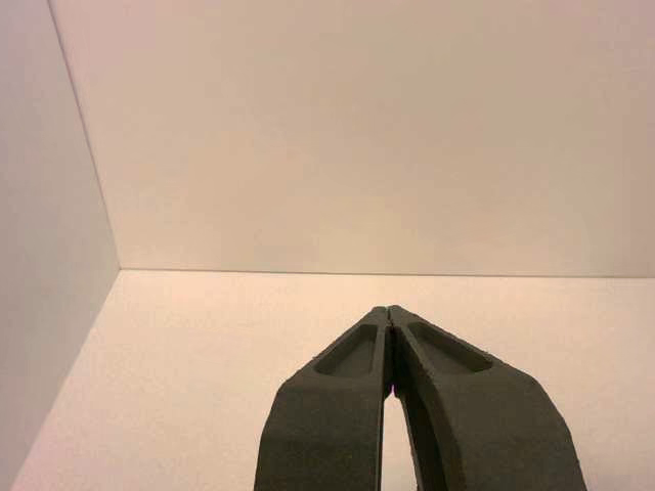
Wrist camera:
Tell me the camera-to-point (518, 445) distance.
approximately 68 mm

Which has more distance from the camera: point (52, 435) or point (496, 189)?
point (496, 189)

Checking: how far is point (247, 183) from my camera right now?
approximately 614 mm

